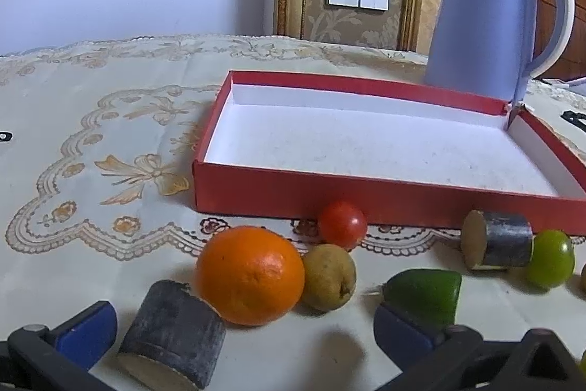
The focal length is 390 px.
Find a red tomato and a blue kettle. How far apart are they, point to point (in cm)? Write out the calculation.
Red tomato: at (342, 225), depth ≈ 20.0 cm
Blue kettle: at (485, 31), depth ≈ 38.5 cm
Offset across the image ≈ 34.0 cm
Depth offset = 38.5 - 20.0 = 18.5 cm
Straight-line distance = √(offset across the image² + depth offset²) = √(34.0² + 18.5²) = 38.7 cm
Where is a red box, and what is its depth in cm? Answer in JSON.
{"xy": [287, 144], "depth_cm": 30.7}
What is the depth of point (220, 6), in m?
0.900
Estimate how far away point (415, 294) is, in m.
0.156
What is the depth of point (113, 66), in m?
0.504
